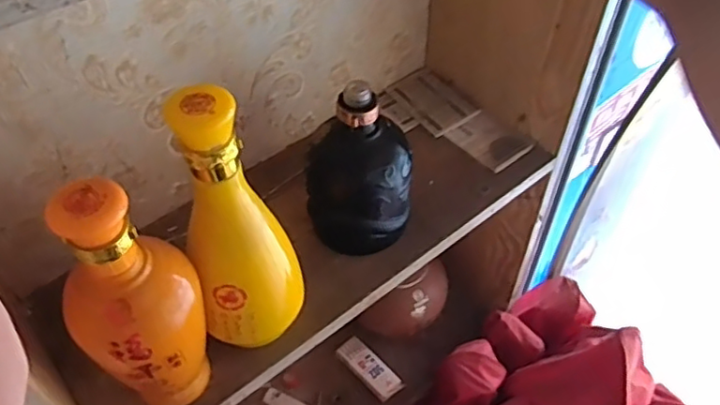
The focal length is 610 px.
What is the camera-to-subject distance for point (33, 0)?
22.8 cm

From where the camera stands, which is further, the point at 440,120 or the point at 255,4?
the point at 440,120

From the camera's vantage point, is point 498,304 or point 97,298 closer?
point 97,298

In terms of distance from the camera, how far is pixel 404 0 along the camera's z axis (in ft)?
2.341

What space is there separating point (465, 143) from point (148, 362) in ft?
1.438

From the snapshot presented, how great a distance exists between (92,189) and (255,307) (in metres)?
0.166

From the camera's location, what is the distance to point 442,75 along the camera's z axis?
2.550 ft

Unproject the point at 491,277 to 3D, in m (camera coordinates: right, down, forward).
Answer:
(0.197, 0.113, 0.908)

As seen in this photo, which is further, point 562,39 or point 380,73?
point 380,73

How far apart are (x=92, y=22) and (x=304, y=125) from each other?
0.926 feet

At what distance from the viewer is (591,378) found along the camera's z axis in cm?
80.2

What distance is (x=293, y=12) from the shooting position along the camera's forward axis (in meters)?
0.599

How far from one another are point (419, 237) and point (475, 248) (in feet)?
0.997

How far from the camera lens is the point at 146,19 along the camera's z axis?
49.9 cm

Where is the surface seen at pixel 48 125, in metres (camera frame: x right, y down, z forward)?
(-0.255, -0.063, 0.496)

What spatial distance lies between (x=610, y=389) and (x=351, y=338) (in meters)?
0.370

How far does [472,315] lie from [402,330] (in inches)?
4.93

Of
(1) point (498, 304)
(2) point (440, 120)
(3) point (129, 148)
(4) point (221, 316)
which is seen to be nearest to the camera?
(4) point (221, 316)

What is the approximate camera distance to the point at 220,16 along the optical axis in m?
0.541

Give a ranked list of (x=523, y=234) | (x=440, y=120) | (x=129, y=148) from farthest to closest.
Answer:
(x=523, y=234)
(x=440, y=120)
(x=129, y=148)

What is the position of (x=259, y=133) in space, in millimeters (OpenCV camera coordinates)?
(-110, -75, 661)

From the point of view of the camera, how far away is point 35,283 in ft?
1.849

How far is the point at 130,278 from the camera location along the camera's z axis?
15.34 inches
